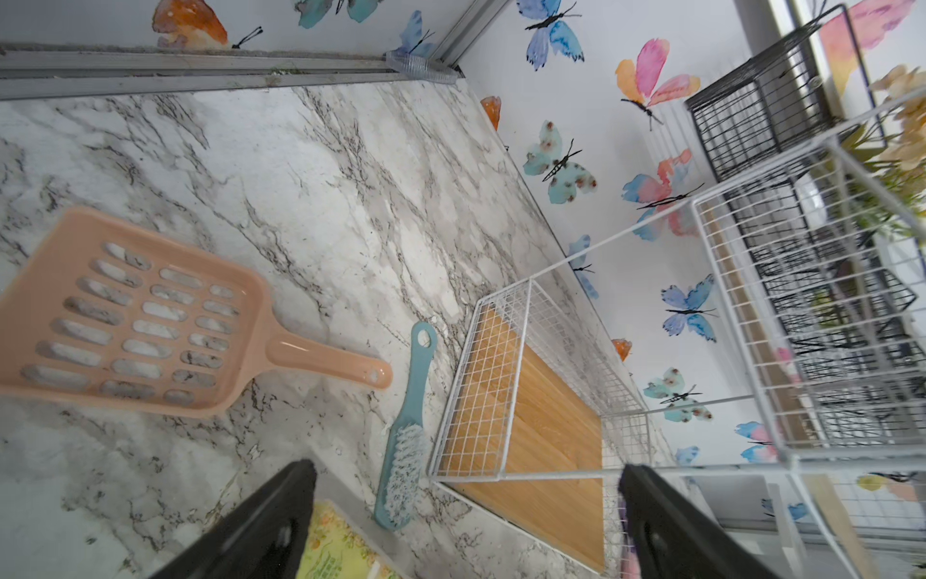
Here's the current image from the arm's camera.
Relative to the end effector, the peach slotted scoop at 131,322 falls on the left.
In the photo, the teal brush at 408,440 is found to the left of the gripper.
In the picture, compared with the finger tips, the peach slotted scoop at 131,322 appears higher.
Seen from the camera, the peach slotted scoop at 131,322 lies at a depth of 17 cm.
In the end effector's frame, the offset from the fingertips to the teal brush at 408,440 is 5 cm left, 13 cm down and 12 cm forward.
